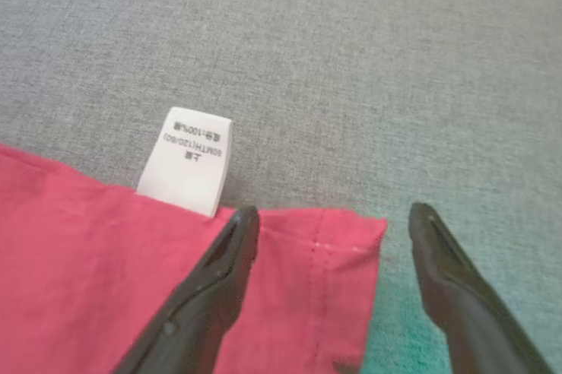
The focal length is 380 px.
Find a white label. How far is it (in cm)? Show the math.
Position in the image: (185, 160)
Edge pixels: (174, 205), (206, 113)
Size in pixels = √((206 − 174)² + (205 − 113)²) = 97 px
Actual size ≈ 3.2 cm
Distance from the camera = focal length × actual size ÷ size in pixels = 380 × 3.2 ÷ 97 = 12.5 cm
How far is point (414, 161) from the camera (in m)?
0.146
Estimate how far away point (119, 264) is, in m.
0.114
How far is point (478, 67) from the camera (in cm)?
17.1
